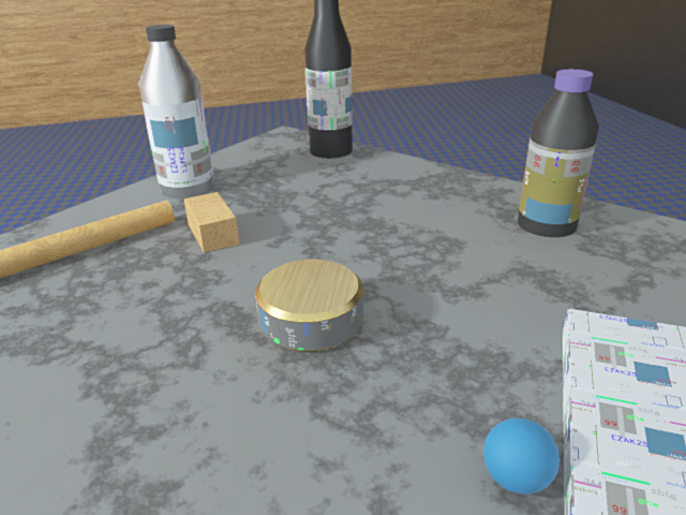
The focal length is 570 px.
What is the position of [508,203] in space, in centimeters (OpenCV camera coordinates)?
(18.4, -6.0, 64.0)

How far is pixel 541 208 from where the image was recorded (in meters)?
0.560

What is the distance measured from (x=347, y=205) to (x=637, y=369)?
353mm

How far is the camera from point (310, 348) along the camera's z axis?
0.421m

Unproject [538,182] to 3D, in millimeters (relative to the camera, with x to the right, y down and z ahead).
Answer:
(188, -72, 552)

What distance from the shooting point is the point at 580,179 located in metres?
0.542

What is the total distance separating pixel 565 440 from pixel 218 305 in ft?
0.934

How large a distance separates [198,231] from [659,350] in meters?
0.401

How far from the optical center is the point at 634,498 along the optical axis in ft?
0.960

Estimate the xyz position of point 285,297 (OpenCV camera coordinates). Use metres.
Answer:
(-0.044, 0.030, 0.428)

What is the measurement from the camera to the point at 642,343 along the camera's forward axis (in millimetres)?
396

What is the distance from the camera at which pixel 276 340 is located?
16.83 inches

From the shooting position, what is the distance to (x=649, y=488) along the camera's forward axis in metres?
0.297

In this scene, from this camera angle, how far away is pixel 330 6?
68.7 centimetres

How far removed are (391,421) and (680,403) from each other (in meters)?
0.173

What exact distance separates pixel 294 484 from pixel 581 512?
0.153m

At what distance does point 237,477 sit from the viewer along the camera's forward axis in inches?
13.06
